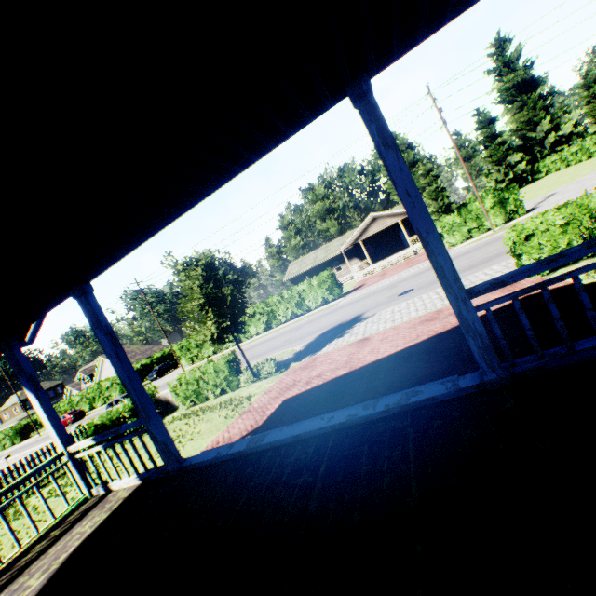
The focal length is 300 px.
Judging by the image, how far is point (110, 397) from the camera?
42500 mm

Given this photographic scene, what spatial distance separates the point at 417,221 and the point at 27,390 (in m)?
7.52

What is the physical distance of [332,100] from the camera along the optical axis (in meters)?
3.13

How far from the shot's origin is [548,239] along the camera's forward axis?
31.0 ft

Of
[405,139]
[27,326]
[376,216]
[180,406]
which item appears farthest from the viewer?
[405,139]

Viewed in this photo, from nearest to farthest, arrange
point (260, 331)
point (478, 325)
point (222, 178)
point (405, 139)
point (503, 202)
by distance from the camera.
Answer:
point (478, 325), point (222, 178), point (503, 202), point (260, 331), point (405, 139)

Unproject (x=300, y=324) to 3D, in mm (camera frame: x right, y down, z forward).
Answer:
(204, 2330, 26156)

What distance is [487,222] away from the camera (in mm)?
24312

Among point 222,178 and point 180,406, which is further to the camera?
point 180,406

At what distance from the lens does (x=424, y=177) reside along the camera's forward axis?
202 ft

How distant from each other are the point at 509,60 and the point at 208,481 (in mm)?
86569

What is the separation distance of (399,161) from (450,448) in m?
2.78

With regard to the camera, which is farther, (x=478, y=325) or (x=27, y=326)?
(x=27, y=326)

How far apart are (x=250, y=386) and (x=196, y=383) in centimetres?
330

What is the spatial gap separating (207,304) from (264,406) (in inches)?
212

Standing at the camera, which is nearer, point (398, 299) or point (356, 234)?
point (398, 299)

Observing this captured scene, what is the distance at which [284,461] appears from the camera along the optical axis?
12.4ft

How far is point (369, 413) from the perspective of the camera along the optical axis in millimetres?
3738

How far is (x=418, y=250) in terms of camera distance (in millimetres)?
34969

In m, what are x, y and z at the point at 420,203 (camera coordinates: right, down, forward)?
(1.25, -0.97, 3.04)

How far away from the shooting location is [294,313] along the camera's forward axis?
31.3 metres

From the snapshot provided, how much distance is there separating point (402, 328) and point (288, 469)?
8.78m
